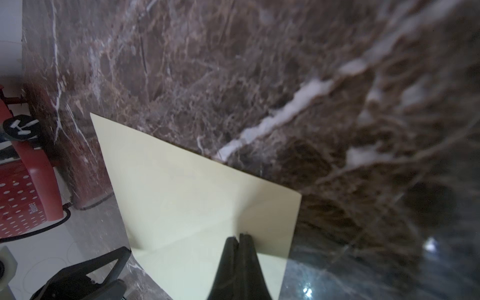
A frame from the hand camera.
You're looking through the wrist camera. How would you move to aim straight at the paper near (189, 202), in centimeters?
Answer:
left 3.5 centimetres; up 0.6 centimetres
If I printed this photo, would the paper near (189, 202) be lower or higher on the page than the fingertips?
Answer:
higher
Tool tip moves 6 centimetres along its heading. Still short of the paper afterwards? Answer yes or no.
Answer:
no
